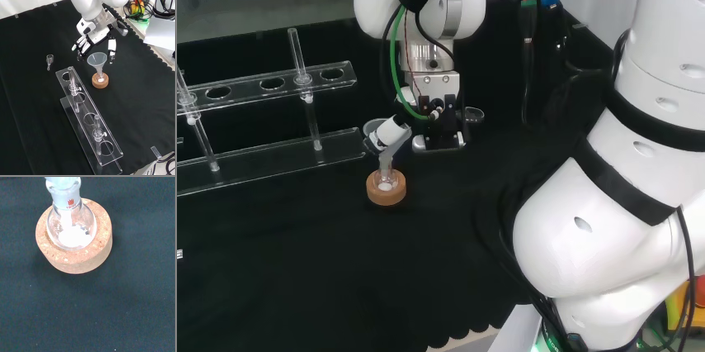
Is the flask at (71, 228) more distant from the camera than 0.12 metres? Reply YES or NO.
YES
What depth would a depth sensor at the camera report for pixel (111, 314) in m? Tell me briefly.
The range from the camera to pixel (111, 314) is 0.217 metres.
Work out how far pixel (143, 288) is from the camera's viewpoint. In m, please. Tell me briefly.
The range from the camera to pixel (143, 288) is 0.223 metres.
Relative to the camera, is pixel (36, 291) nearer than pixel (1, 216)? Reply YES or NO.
YES
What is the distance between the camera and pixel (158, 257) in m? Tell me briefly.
Judging by eye, pixel (158, 257) is 0.235 metres from the camera.
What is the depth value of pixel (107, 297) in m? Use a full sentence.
Seen from the camera, pixel (107, 297) lies at a depth of 0.224 metres.
